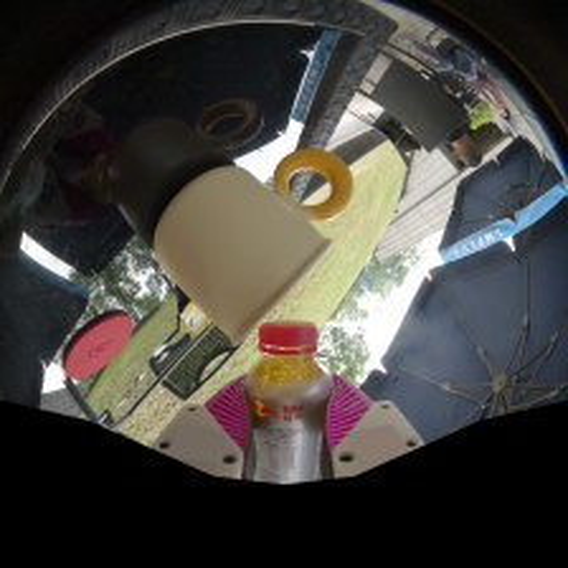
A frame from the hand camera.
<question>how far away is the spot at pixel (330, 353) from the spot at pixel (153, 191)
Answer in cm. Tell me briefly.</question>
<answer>The distance from the spot at pixel (153, 191) to the spot at pixel (330, 353) is 495.7 cm.</answer>
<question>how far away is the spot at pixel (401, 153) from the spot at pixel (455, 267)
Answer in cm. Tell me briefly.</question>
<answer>The distance from the spot at pixel (455, 267) to the spot at pixel (401, 153) is 132.0 cm.</answer>
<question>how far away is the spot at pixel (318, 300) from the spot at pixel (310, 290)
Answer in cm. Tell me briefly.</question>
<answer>The distance from the spot at pixel (310, 290) to the spot at pixel (318, 300) is 43.7 cm.</answer>
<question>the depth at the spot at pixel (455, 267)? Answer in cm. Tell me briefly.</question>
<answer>The spot at pixel (455, 267) lies at roughly 184.0 cm from the camera.</answer>
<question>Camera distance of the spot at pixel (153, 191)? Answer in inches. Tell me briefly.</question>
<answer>From the viewpoint of this photo, the spot at pixel (153, 191) is 3.0 in away.</answer>
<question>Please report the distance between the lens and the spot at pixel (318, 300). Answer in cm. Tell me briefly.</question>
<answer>From where the picture was taken, the spot at pixel (318, 300) is about 447.2 cm away.</answer>
